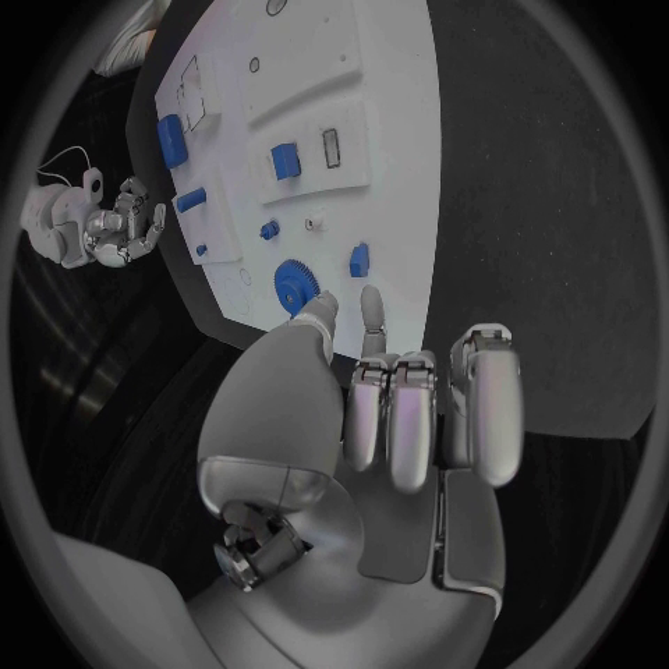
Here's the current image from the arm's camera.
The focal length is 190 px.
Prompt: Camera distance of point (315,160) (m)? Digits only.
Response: 0.122

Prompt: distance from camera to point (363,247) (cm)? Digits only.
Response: 14.8

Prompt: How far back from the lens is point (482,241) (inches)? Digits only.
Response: 4.4

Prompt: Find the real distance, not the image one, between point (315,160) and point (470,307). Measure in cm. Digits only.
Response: 16.1

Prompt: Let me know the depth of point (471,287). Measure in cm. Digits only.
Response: 13.2

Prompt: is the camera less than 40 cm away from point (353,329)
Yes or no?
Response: Yes.

